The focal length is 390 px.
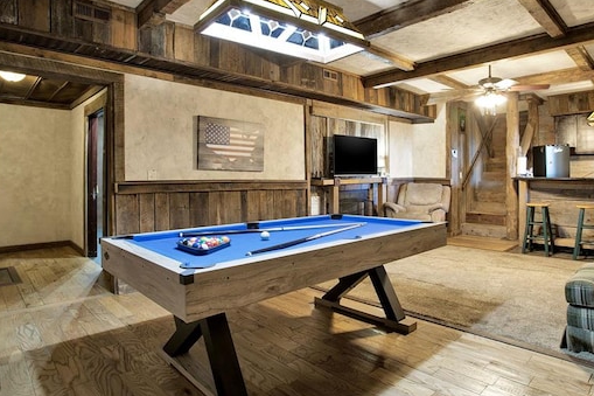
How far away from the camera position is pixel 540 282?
13.1 ft

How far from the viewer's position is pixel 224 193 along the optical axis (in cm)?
469

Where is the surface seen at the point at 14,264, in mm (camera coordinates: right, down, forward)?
(-3773, 881, 5547)

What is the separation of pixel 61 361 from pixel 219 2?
2381 millimetres

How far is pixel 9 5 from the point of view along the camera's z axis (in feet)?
10.0

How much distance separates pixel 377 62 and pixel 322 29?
336cm

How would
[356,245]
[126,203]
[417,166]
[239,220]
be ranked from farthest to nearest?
1. [417,166]
2. [239,220]
3. [126,203]
4. [356,245]

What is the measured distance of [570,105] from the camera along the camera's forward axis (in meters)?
6.99

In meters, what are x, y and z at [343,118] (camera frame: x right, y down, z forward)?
(0.75, -1.27, 6.10)

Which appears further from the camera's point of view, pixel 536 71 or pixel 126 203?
pixel 536 71

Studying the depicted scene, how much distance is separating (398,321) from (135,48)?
3.28 meters

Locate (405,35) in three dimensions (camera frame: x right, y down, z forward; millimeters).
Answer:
(1185, -1768, 4072)

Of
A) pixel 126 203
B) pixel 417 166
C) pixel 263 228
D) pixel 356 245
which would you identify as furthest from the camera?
pixel 417 166

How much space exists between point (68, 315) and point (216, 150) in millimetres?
2122

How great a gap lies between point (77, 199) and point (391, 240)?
18.7ft

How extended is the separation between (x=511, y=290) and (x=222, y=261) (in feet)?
10.3

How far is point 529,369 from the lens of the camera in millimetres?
2252

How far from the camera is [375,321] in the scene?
2.99m

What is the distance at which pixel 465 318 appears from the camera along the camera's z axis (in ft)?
10.0

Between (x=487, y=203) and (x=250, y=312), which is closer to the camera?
(x=250, y=312)

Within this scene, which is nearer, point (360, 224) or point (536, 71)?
point (360, 224)

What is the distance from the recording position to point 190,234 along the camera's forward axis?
2.90m

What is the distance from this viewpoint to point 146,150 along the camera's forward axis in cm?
408
